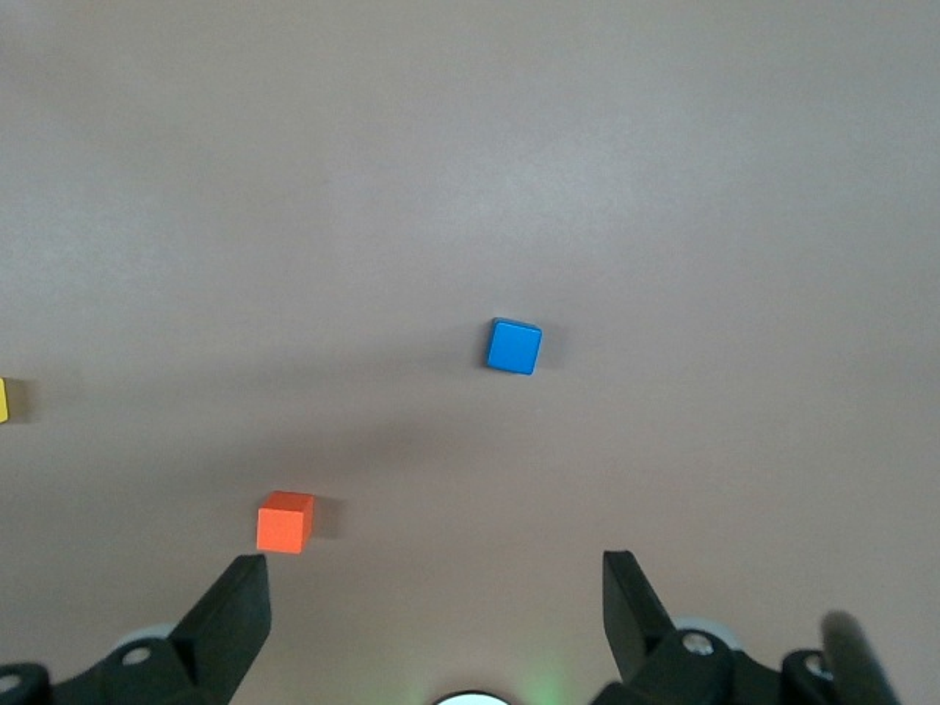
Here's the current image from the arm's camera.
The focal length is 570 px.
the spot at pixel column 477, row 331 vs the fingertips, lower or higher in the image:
Higher.
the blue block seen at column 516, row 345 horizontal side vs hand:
Right.
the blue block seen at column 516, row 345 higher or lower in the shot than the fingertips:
Higher.
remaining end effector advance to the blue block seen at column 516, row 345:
44 cm.
